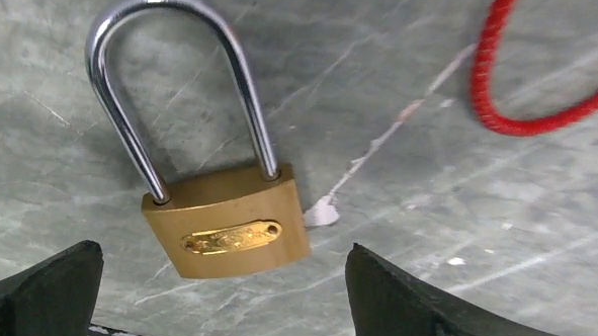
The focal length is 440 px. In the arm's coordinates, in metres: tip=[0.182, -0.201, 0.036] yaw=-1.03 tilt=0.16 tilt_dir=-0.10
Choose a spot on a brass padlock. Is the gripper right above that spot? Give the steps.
Brass padlock: pixel (224, 217)
Spot straight below the gripper: (219, 219)
Offset right in the image ~ 0.001 m
Offset up in the image ~ 0.000 m
Image right, in the arm's axes = (cos(yaw), sin(yaw)) = (cos(-1.03), sin(-1.03)) = (0.515, -0.857)
Image up, in the arm's axes = (-sin(yaw), cos(yaw)) = (0.857, 0.515)
Move = offset right * image right + offset up * image up = 0.001 * (0.515, -0.857) + 0.000 * (0.857, 0.515) = (0.001, -0.001) m
Goal = tip + move = (0.182, -0.201) + (0.001, -0.001) = (0.183, -0.202) m
Distance to move = sqrt(0.001**2 + (-0.001)**2) = 0.001 m
Lined up (within 0.02 m)? 0.001 < 0.02, so yes
